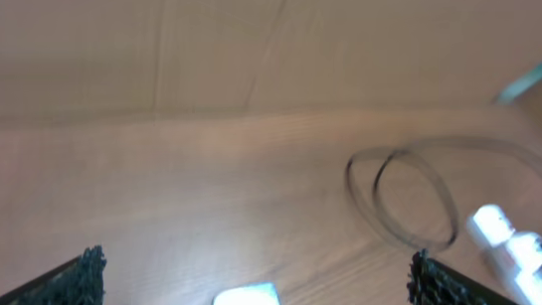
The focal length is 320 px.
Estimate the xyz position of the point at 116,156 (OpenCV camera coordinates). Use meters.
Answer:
(-0.204, 0.005, 0.419)

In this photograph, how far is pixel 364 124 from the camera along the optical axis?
24.22 inches

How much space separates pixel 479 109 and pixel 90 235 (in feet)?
2.765

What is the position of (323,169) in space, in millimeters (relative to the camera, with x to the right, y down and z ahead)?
(84, 27, 521)

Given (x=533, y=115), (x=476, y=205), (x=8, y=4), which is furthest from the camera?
(x=533, y=115)

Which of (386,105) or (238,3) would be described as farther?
(386,105)

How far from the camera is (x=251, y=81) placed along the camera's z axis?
492 millimetres

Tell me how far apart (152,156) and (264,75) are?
20.1 centimetres

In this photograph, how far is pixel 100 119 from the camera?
0.443 metres

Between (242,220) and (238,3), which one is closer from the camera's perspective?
(238,3)

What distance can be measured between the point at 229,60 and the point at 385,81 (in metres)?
0.314

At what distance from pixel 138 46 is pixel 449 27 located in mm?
476

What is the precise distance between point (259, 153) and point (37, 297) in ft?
1.424

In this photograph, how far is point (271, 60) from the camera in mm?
470

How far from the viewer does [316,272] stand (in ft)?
1.377

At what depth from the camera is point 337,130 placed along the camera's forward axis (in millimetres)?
582

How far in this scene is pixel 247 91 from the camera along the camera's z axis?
50.8cm

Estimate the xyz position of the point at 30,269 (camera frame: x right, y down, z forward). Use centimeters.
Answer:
(-24.9, 12.1, 32.0)

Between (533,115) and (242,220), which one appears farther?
(533,115)

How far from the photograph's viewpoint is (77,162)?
1.305 feet

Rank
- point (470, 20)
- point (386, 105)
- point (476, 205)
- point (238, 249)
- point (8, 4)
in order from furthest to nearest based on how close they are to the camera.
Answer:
point (386, 105) > point (476, 205) > point (470, 20) > point (238, 249) > point (8, 4)

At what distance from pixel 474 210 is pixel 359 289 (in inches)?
11.87

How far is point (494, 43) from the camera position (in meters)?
0.611
